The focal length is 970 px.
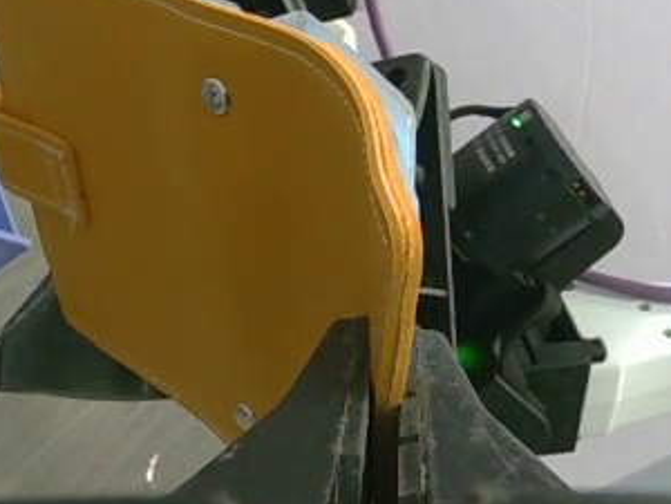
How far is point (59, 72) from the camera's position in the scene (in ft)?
0.563

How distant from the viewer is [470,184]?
376 mm

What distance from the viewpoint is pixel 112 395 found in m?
0.311

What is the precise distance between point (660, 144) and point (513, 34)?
15.3 cm

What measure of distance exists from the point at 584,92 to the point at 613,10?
71mm

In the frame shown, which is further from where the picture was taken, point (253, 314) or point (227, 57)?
point (253, 314)

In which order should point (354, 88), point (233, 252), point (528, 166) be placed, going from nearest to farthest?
point (354, 88)
point (233, 252)
point (528, 166)

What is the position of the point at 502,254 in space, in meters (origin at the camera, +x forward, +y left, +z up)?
(0.381, -0.067, -0.001)

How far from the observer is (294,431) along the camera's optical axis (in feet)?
0.324

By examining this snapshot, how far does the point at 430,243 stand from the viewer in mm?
292

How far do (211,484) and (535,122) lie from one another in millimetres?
311

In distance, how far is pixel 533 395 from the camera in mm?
413

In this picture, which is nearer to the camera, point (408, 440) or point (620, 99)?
point (408, 440)

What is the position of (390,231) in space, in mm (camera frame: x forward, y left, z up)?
(119, -7, 3)

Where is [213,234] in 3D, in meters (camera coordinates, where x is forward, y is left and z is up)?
(0.159, 0.019, 0.003)

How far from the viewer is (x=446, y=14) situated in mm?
794

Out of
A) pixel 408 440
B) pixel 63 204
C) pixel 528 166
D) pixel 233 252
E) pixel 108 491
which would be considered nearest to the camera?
pixel 408 440

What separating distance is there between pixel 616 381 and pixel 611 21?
438mm

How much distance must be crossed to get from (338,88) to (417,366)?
0.036m

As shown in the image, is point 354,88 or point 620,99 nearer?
point 354,88

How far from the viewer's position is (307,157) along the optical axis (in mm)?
132

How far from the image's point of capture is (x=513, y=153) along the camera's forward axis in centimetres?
37.2

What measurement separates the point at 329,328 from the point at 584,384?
0.301 meters
